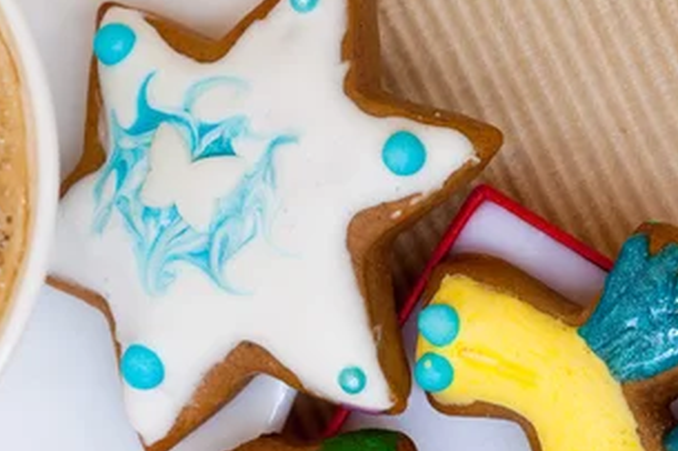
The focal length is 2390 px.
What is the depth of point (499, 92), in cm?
39.1
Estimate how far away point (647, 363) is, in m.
0.36
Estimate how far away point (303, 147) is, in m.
0.36
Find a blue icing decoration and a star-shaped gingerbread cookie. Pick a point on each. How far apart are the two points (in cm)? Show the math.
Blue icing decoration: at (165, 221), depth ≈ 36.3 cm
Star-shaped gingerbread cookie: at (254, 201), depth ≈ 36.0 cm
Offset across the image ≈ 1.4 cm
Depth offset = 36.3 - 36.0 = 0.3 cm
Straight-line distance = sqrt(offset across the image^2 + depth offset^2) = sqrt(1.4^2 + 0.3^2) = 1.4 cm
